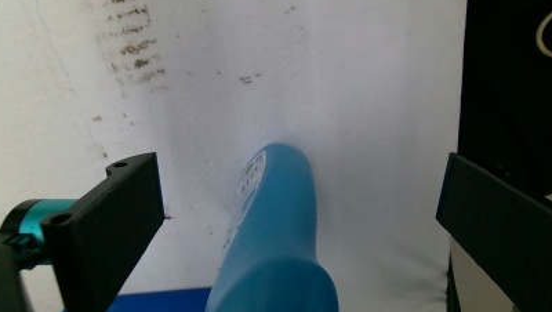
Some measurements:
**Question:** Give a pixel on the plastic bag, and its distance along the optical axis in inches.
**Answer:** Plastic bag not visible.

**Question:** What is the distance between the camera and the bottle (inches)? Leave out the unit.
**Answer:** 4.6

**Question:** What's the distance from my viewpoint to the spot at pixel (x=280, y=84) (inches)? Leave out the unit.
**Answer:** 9.2

